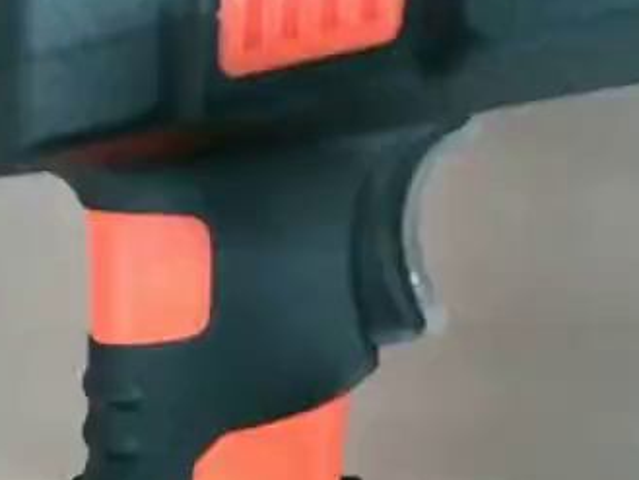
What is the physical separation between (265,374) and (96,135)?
0.041m

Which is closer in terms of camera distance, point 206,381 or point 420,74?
point 420,74

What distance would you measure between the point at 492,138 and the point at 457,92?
0.670ft

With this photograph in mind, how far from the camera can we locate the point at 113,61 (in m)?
0.092

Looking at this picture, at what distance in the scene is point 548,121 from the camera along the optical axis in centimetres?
28.3

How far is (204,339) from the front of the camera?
0.108 m

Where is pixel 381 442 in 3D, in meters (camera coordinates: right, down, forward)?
(0.026, 0.085, 0.316)

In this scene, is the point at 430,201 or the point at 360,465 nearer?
the point at 430,201

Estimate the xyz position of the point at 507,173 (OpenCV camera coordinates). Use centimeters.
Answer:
(7.0, -2.4, 28.8)

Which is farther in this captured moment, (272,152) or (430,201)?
(430,201)

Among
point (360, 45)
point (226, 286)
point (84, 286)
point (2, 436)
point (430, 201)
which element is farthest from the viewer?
point (2, 436)

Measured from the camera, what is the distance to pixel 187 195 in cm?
10.4

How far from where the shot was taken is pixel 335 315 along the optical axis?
0.358ft

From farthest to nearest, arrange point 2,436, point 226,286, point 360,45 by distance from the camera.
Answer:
point 2,436
point 226,286
point 360,45

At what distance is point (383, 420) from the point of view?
12.35 inches

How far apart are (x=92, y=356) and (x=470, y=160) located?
7.97 inches

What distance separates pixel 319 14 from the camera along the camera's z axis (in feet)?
0.281

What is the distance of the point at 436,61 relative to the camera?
0.278 feet

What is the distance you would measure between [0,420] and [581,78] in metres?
0.318

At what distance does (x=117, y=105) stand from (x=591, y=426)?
267 mm

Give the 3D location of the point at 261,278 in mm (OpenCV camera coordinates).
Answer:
(-8, 6, 106)

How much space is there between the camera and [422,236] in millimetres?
296

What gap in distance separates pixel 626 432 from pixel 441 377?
75 millimetres
